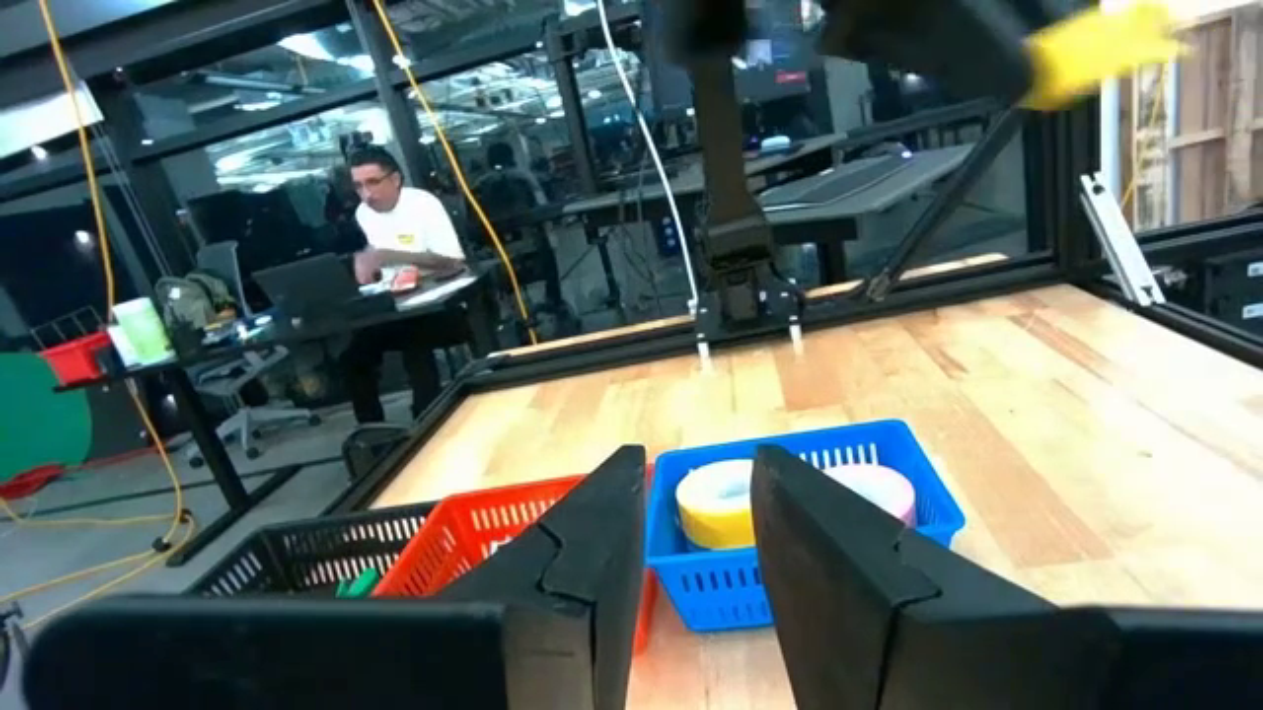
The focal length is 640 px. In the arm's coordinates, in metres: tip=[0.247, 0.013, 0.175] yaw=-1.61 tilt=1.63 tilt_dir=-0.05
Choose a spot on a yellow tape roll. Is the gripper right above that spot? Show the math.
Yellow tape roll: at (721, 501)
Where the gripper would land: below the image
Gap right in the image ≈ 0.007 m
Gap up in the image ≈ 0.221 m
Image right, in the arm's axes = (cos(yaw), sin(yaw)) = (cos(-1.61), sin(-1.61)) = (-0.039, -0.999)
Image up, in the arm's axes = (-sin(yaw), cos(yaw)) = (0.999, -0.039)
Move = gap right × image right + gap up × image up = 0.007 × (-0.039, -0.999) + 0.221 × (0.999, -0.039) = (0.221, -0.016) m
New position = tip + move = (0.247, 0.013) + (0.221, -0.016) = (0.468, -0.003) m
Distance to move = √(0.221² + (-0.016)²) = 0.222 m
Lined up (within 0.02 m)? 0.222 ≥ 0.02, so no
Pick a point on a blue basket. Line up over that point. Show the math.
Blue basket: at (928, 507)
Where the gripper would land: below the image
Gap right in the image ≈ 0.110 m
Gap up in the image ≈ 0.190 m
Image right, in the arm's axes = (cos(yaw), sin(yaw)) = (cos(-1.61), sin(-1.61)) = (-0.039, -0.999)
Image up, in the arm's axes = (-sin(yaw), cos(yaw)) = (0.999, -0.039)
Move = gap right × image right + gap up × image up = 0.110 × (-0.039, -0.999) + 0.190 × (0.999, -0.039) = (0.186, -0.117) m
New position = tip + move = (0.247, 0.013) + (0.186, -0.117) = (0.433, -0.104) m
Distance to move = √(0.186² + (-0.117)²) = 0.220 m
Lined up before moving (within 0.02 m)? 0.220 ≥ 0.02, so no
